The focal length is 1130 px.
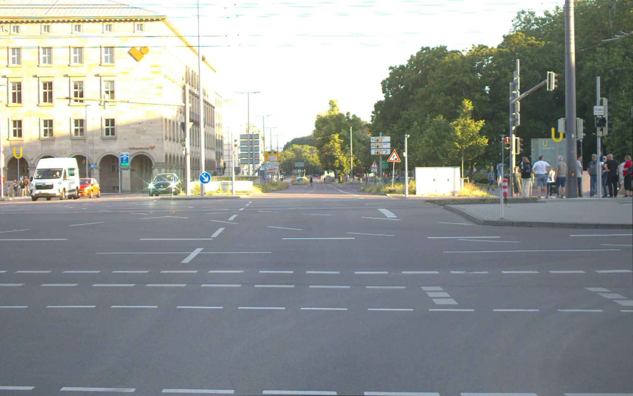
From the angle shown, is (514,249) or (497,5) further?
(497,5)

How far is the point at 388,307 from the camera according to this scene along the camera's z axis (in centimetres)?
1268

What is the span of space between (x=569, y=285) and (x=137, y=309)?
5971 millimetres

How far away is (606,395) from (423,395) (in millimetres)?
1304

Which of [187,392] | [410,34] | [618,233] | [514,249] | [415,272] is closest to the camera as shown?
[187,392]

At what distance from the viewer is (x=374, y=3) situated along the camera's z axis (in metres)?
35.9

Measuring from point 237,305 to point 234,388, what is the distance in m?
4.60

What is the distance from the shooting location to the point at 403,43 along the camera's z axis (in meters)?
39.3

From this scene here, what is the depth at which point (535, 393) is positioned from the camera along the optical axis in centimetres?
801

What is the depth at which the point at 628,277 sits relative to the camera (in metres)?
16.0

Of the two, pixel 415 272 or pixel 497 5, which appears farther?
pixel 497 5

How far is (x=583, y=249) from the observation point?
1984 centimetres

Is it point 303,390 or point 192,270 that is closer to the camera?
point 303,390

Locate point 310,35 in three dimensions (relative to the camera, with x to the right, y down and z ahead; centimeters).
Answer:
(-13, -503, 3604)

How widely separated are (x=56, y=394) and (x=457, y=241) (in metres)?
15.0

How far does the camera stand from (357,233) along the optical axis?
80.2 feet

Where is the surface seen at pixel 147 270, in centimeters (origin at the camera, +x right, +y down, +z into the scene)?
(-249, 113, 1685)

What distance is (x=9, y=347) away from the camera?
31.7 feet

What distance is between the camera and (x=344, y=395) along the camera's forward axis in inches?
312

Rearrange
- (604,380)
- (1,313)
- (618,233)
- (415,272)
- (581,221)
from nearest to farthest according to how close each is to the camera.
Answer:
(604,380) < (1,313) < (415,272) < (618,233) < (581,221)

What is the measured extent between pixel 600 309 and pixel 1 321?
6482mm

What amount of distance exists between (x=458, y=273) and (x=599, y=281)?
210cm

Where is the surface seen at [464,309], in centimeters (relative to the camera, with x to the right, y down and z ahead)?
(165, 126, 1246)
